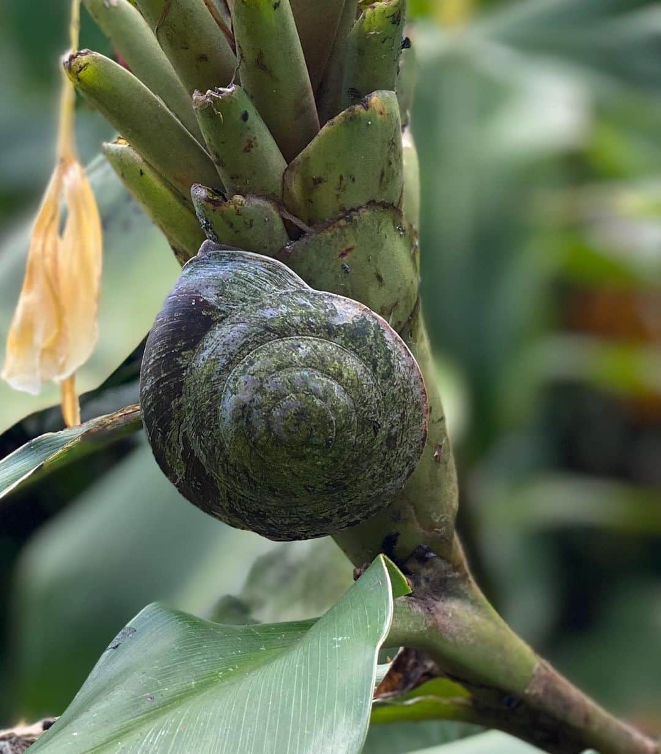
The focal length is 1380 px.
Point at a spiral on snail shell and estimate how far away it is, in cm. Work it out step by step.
Position in the image: (278, 398)
Edges: (168, 299), (391, 500)
Span in the image = sqrt((391 - 168)**2 + (500 - 299)**2) = 300 px
Physical span ~ 5.5 cm
Distance = focal length * physical span / span in the image = 1380 * 5.5 / 300 = 25.3 cm
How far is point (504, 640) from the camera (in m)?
0.269
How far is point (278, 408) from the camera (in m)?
0.248
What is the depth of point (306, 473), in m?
0.249
